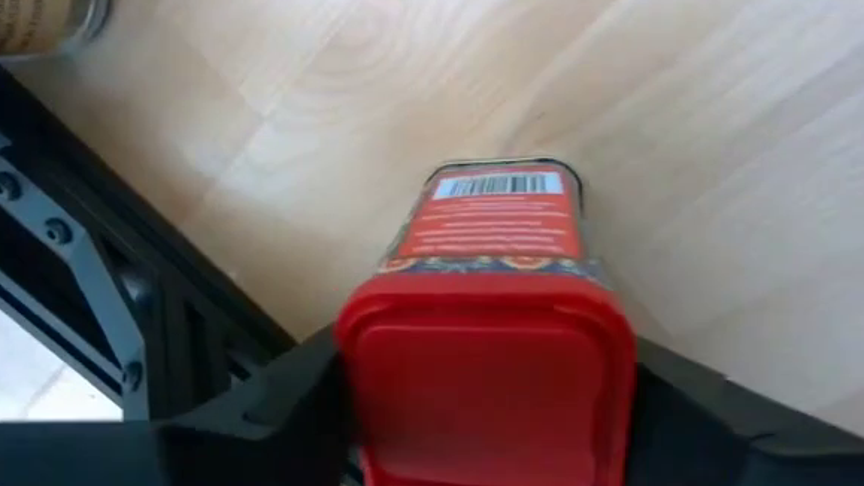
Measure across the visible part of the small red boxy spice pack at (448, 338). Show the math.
True size ≈ 4.5 cm
Opposite edges: (337, 338), (633, 338)
Size in pixels = 633 − 337 = 296 px
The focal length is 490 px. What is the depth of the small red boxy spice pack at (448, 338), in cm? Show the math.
Distance from the camera = focal length × true size ÷ size in pixels = 490 × 4.5 ÷ 296 = 7.4 cm
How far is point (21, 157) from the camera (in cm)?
15.2
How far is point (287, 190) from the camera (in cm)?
16.4
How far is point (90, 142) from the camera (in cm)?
17.2
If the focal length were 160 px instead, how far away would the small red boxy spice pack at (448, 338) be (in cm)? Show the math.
Distance from the camera = focal length × true size ÷ size in pixels = 160 × 4.5 ÷ 296 = 2.4 cm
